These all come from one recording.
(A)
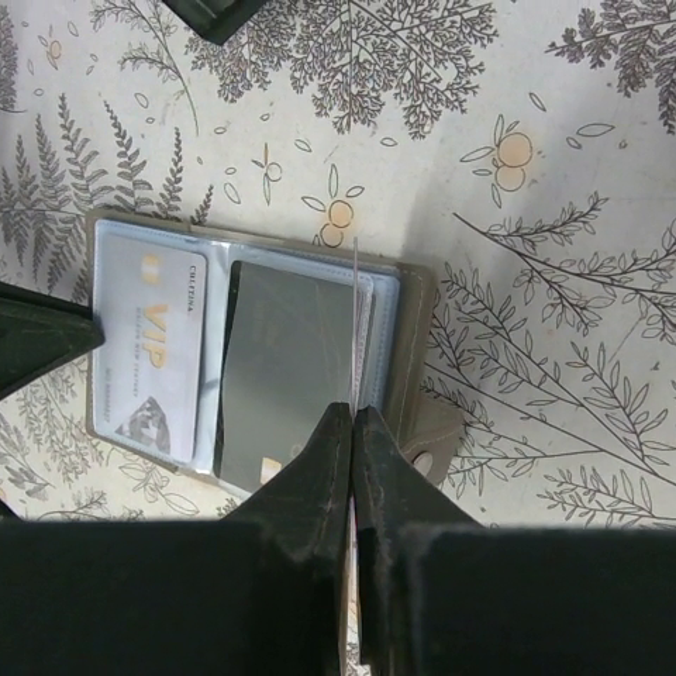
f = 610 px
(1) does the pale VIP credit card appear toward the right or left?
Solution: Left.
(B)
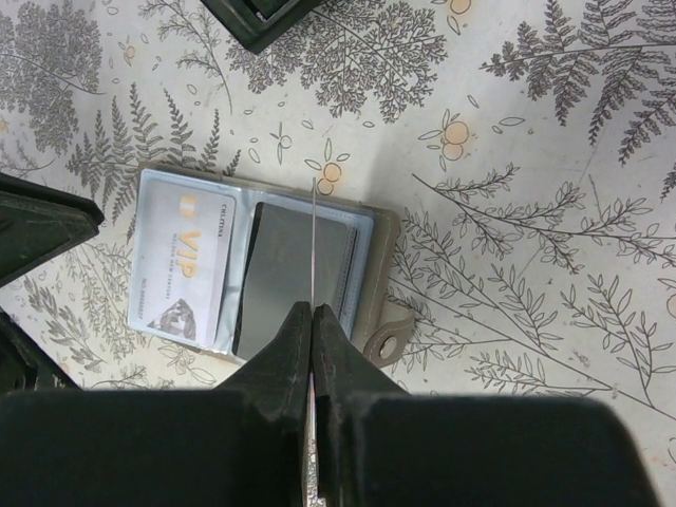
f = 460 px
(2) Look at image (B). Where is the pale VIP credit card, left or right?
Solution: Left.
